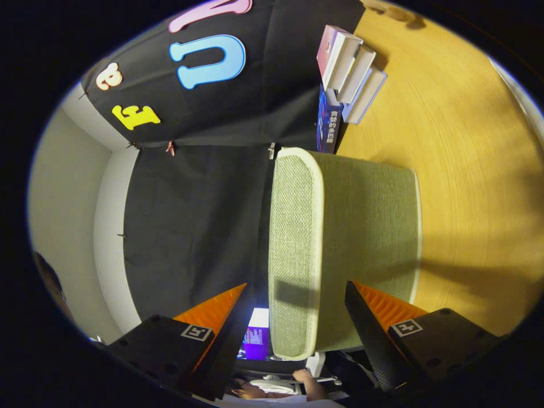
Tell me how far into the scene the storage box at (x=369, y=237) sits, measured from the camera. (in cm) about 16.3cm
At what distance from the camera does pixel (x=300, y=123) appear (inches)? about 37.1in
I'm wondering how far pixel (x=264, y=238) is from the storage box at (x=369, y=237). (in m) about 0.860m
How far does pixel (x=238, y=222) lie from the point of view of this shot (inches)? about 40.7in
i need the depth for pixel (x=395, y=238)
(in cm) about 16.4cm
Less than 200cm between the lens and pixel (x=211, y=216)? yes
